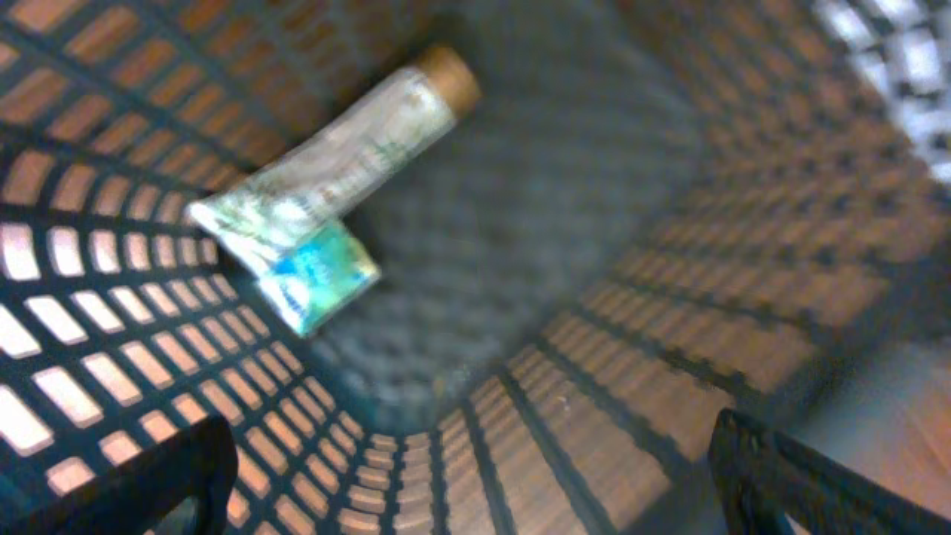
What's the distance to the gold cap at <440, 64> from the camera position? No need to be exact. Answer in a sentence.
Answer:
In camera coordinates, the gold cap at <440, 64> has a depth of 33 cm.
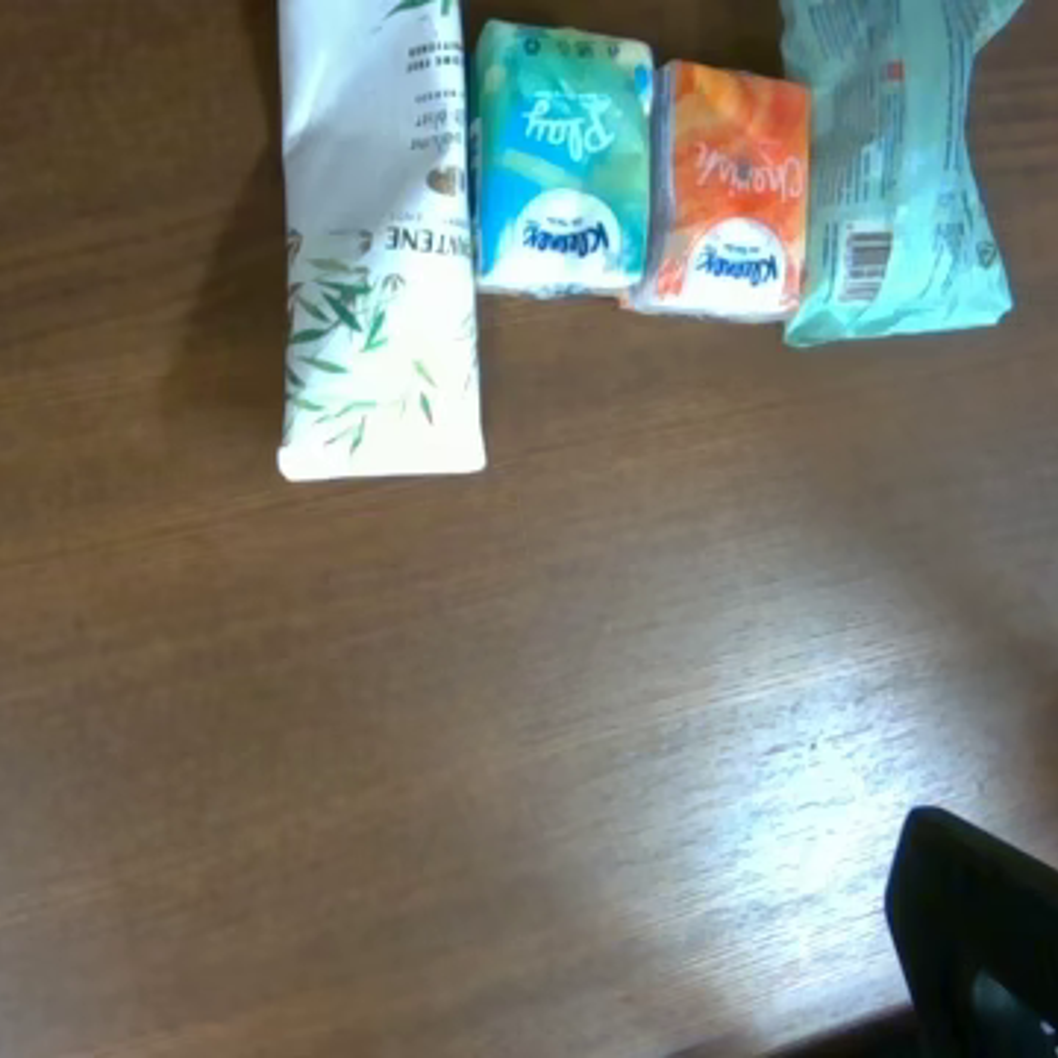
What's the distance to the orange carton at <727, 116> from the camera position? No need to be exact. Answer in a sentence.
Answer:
In camera coordinates, the orange carton at <727, 116> has a depth of 29 cm.
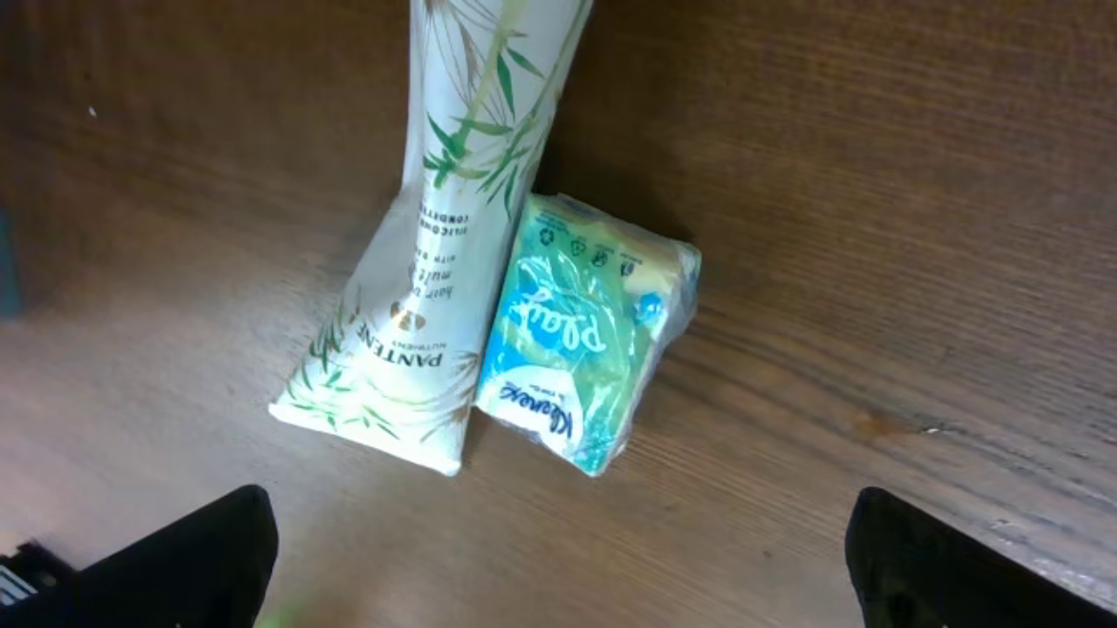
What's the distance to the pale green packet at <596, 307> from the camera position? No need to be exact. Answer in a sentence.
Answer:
In camera coordinates, the pale green packet at <596, 307> has a depth of 16 cm.
